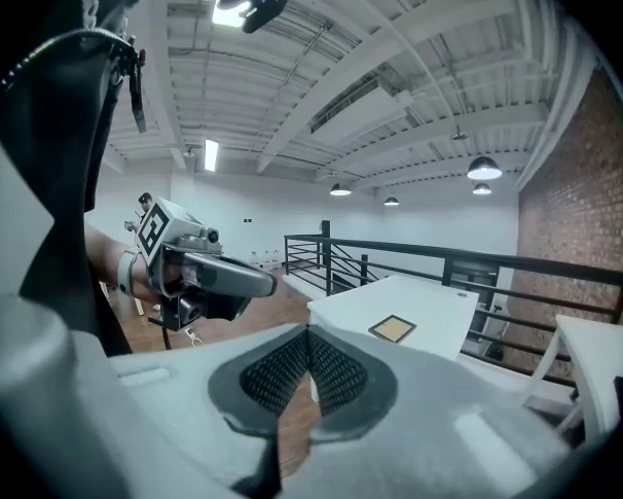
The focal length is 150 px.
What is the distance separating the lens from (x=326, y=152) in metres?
3.304

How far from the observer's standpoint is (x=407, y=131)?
2092mm

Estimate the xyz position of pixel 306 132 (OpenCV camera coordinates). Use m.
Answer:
(-0.084, -2.156, 2.441)

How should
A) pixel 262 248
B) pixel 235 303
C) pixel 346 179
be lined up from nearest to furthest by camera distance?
pixel 235 303, pixel 262 248, pixel 346 179

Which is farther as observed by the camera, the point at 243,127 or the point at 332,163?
the point at 332,163

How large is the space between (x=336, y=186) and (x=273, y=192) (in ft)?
5.738

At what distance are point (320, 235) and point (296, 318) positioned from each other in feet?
7.263

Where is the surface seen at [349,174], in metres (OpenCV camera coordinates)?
(1.234, -2.462, 4.709)

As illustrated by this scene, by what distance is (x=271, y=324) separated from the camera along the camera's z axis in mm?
1775

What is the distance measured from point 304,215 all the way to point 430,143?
370.6 cm

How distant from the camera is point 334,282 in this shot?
202.7 cm

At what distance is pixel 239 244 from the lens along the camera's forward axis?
3.771 m

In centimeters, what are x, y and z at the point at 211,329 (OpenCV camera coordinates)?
(-117.4, 94.7, 152.2)

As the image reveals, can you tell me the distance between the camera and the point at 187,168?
272.7 centimetres

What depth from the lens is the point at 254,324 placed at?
174.9 cm

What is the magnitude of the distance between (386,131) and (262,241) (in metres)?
3.808

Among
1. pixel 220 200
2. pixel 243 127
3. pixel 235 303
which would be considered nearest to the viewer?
pixel 235 303

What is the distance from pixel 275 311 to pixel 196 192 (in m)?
3.308

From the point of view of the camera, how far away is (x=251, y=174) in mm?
3680

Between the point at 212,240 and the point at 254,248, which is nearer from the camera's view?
the point at 212,240

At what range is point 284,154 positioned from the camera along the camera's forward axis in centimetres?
333.0

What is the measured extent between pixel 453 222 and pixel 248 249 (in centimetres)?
608.1

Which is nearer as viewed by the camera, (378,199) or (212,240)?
(212,240)
